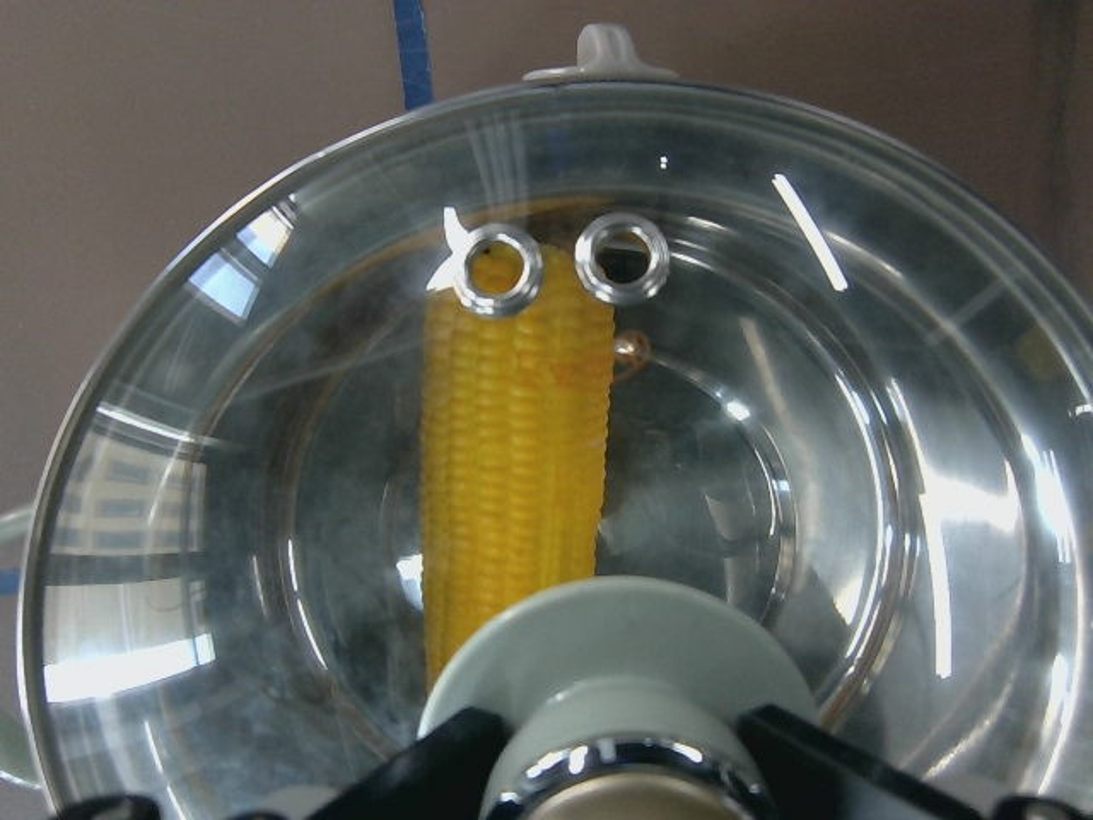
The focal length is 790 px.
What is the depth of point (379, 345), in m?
0.218
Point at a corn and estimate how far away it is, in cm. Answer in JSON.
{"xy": [518, 385], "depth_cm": 19.6}
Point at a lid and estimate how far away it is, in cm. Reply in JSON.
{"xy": [537, 337], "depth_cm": 19.5}
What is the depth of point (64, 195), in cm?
27.7
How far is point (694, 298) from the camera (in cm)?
22.9
